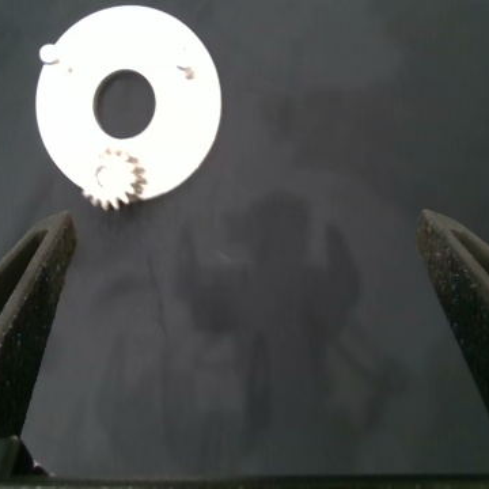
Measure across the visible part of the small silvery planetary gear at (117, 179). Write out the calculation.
Real size ≈ 4.2 cm
Edge pixels: (103, 208), (130, 156)
Apparent size = √((130 - 103)² + (208 - 156)²) = 59 px
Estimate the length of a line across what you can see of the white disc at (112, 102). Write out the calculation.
Real size ≈ 14.0 cm
Edge pixels: (37, 102), (220, 102)
Apparent size = 220 - 37 = 183 px
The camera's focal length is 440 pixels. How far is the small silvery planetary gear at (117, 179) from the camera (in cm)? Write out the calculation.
Distance = focal length · real size / apparent size = 440 · 4.2 / 59 = 31.3 cm
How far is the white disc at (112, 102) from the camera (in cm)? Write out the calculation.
Distance = focal length · real size / apparent size = 440 · 14.0 / 183 = 33.7 cm
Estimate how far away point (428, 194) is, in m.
0.301
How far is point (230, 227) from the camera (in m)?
0.325
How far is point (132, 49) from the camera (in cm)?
32.1
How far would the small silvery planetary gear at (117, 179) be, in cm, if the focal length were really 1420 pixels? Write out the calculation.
Distance = focal length · real size / apparent size = 1420 · 4.2 / 59 = 101.1 cm
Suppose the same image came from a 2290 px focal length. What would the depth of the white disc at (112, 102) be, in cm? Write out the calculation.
Distance = focal length · real size / apparent size = 2290 · 14.0 / 183 = 175.2 cm
